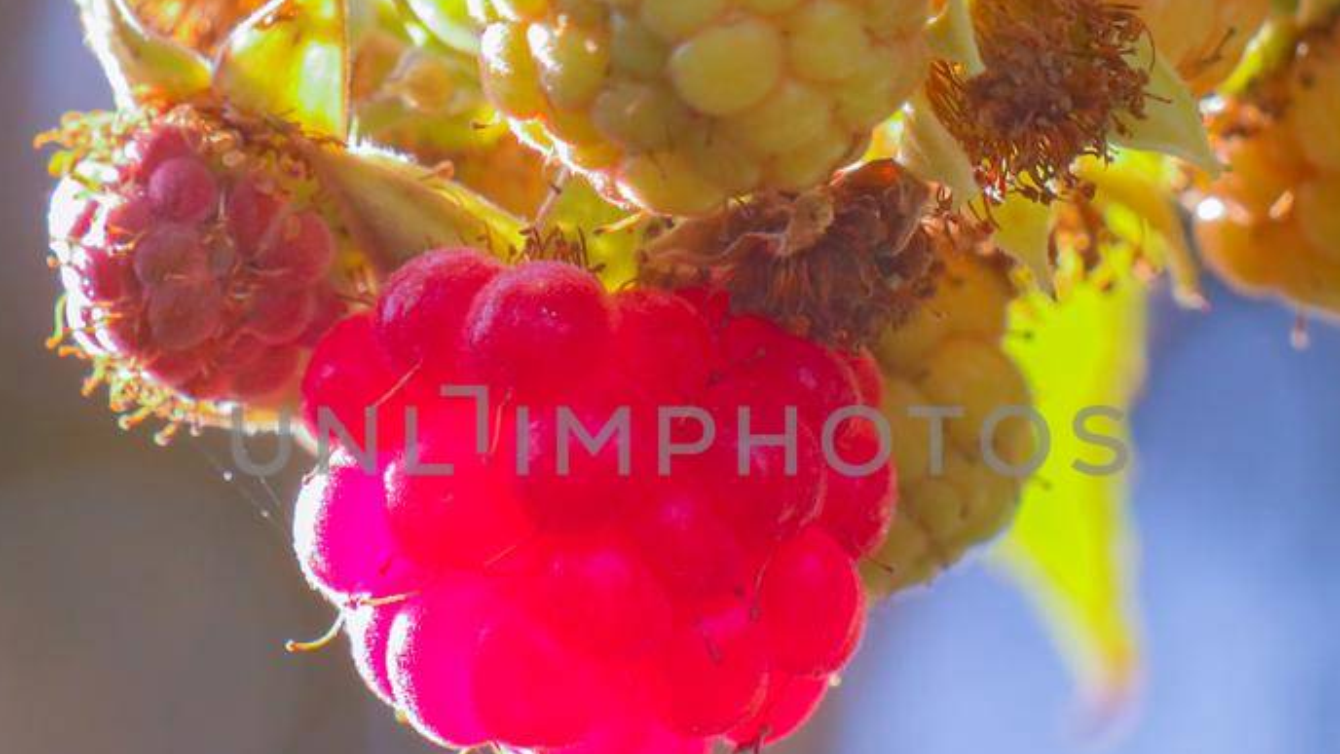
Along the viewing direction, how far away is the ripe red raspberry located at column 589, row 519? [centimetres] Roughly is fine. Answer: 12cm
